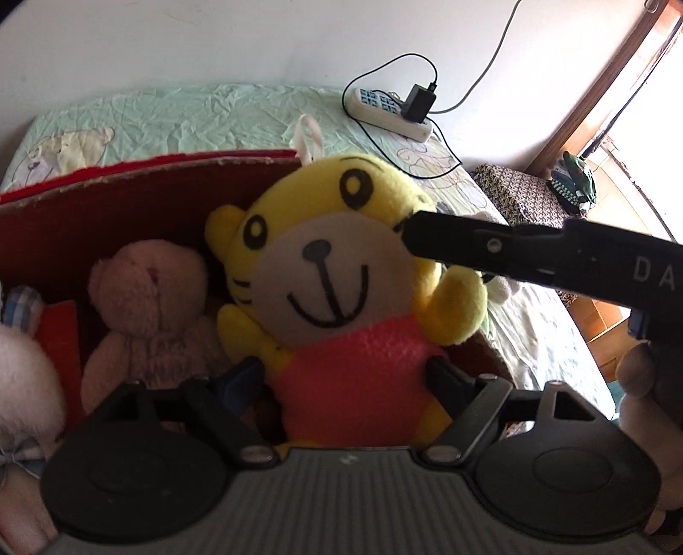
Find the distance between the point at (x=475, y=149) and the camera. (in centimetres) 99.4
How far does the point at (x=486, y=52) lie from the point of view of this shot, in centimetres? 61.6
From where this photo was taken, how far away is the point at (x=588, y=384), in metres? 0.379
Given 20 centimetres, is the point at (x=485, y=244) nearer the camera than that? Yes.
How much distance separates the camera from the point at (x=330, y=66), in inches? 20.8
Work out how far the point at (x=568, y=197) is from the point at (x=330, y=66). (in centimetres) 117.6
